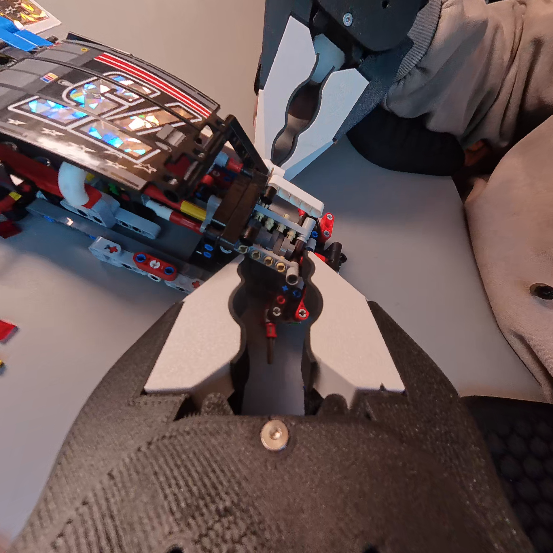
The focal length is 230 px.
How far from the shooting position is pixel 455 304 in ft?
0.731

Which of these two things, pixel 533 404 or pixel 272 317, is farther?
pixel 533 404

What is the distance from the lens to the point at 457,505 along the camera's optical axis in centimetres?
4.1

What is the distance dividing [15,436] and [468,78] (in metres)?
0.447

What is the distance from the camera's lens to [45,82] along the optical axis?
93 mm

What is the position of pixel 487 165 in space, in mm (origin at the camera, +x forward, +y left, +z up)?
(324, -294, 155)

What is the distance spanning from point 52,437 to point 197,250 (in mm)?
110

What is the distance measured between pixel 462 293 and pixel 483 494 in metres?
0.238

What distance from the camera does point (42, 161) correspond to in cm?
10.2

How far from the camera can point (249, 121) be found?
227 millimetres

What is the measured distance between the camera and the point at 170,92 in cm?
10.9

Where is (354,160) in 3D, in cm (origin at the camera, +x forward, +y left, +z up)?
(25.8, -8.7, 12.9)

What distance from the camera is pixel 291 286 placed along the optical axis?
0.448ft

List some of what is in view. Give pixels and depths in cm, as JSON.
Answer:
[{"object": "plain grey table", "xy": [389, 239], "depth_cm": 22.8}, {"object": "dark honeycomb-patterned mat", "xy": [523, 478], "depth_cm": 15.1}, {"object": "beige sleeve", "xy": [478, 75], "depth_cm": 24.8}]

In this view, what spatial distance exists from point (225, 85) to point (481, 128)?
0.322 metres

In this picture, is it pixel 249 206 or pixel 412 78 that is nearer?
pixel 249 206

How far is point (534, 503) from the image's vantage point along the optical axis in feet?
0.481

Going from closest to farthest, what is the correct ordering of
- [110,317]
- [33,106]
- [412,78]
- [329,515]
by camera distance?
[329,515] → [33,106] → [110,317] → [412,78]
